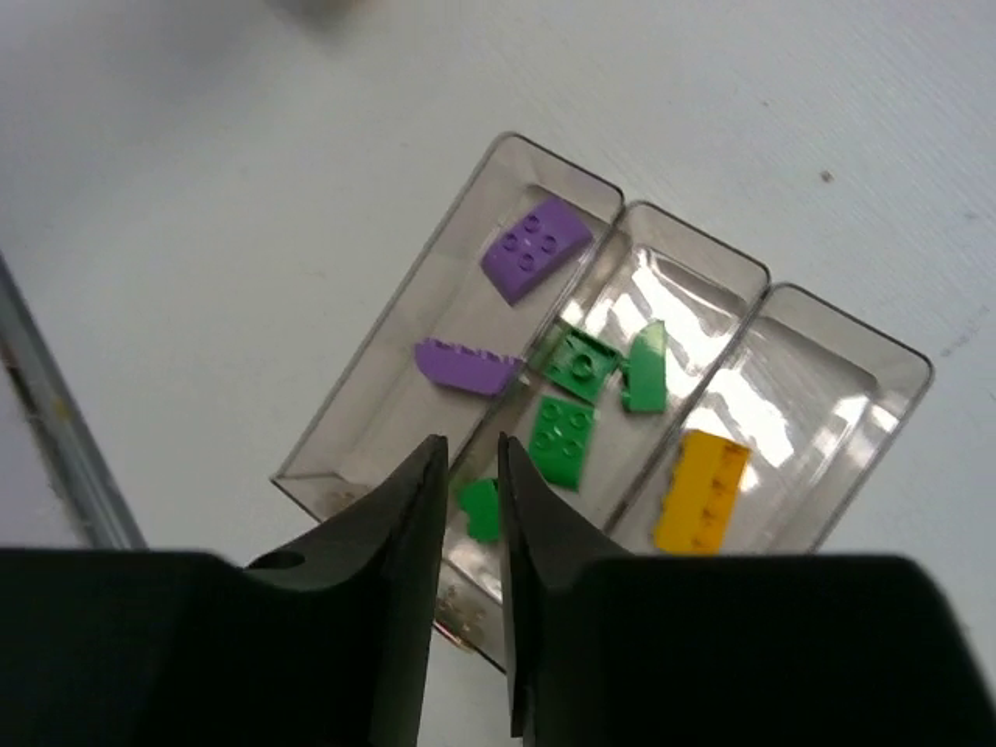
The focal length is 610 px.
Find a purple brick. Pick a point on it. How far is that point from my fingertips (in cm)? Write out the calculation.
Where the fingertips would meet: at (472, 450), depth ≈ 14.9 cm
Purple brick: at (551, 234), depth ≈ 34.6 cm
Ahead = object depth - fingertip depth = 34.6 - 14.9 = 19.7 cm
Right of the fingertips ≈ 3.6 cm
Down from the fingertips ≈ -10.1 cm
Straight-line distance = √(ahead² + right² + down²) = √(19.7² + 3.6² + (-10.1)²) = 22.4 cm
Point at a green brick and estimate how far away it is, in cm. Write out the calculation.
Pixel: (562, 431)
Edges: (533, 435), (586, 448)
Apparent size = √((586 - 533)² + (448 - 435)²) = 55 px
Actual size ≈ 3.0 cm
Distance from the camera = focal length × actual size / apparent size = 610 × 3.0 / 55 = 33.3 cm
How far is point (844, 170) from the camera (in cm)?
33.4
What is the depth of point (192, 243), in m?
0.43
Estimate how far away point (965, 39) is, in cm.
32.6
